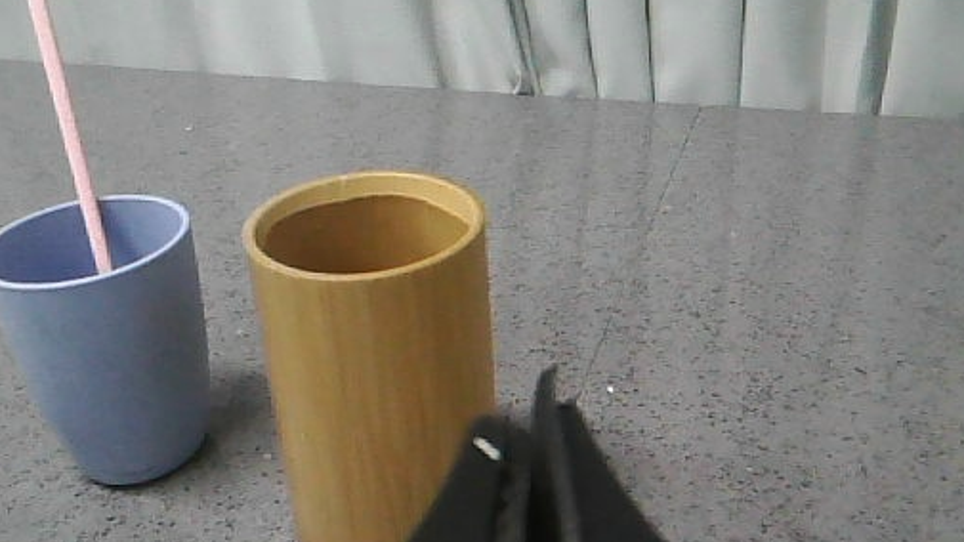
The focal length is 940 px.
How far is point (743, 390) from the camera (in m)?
0.436
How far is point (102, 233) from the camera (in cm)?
39.5
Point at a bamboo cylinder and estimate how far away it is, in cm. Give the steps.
Position in the image: (369, 384)
Edges: (271, 395), (491, 355)
Size in pixels = √((491 − 271)² + (395 − 355)²) = 224 px
True size ≈ 7.6 cm
Depth = focal length × true size / size in pixels = 940 × 7.6 / 224 = 31.9 cm
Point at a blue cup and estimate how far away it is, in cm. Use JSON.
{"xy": [109, 346], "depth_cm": 35.3}
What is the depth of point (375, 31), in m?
0.853
